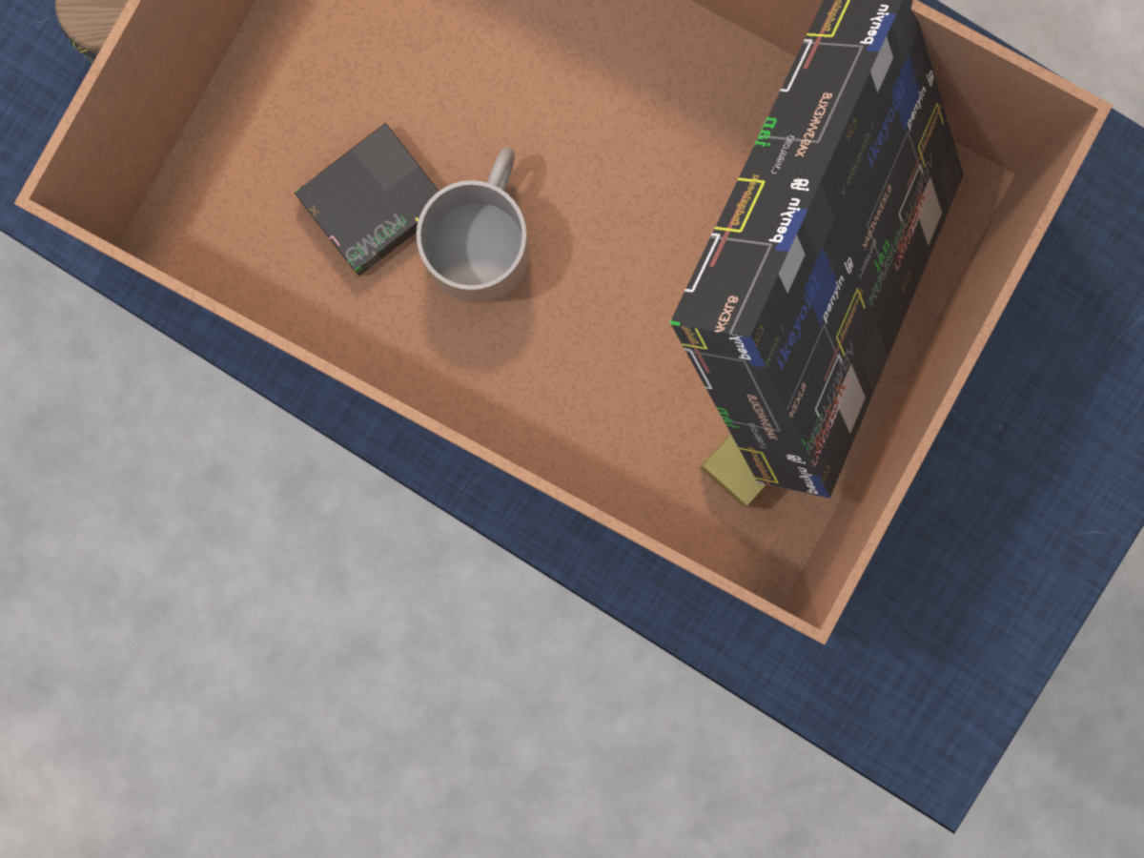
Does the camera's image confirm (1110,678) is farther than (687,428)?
Yes

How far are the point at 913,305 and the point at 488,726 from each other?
1025mm

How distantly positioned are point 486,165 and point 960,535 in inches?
18.34

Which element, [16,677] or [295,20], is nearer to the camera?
[295,20]

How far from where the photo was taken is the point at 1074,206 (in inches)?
53.50

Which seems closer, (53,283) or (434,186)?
(434,186)

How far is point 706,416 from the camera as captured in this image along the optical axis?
4.424ft

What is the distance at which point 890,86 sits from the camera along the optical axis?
1138 millimetres

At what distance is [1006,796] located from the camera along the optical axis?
7.152 ft

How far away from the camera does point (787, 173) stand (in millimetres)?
1085

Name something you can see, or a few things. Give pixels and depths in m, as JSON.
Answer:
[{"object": "box", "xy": [823, 244], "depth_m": 1.092}]

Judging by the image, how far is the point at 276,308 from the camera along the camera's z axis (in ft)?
4.44

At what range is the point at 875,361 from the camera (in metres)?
1.20

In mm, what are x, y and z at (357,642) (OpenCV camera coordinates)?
(-269, 268, 2191)

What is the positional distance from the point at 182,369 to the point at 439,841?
67.6cm

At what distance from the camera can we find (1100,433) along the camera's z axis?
1350 millimetres

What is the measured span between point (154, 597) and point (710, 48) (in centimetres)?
116.3

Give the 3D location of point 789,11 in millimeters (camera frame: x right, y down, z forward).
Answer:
(159, -304, 1271)
